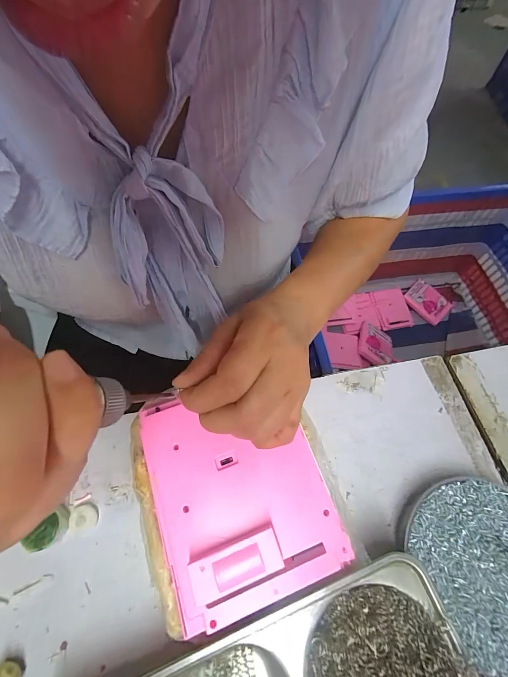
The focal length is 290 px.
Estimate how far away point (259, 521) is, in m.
0.212
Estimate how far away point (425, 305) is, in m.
1.116
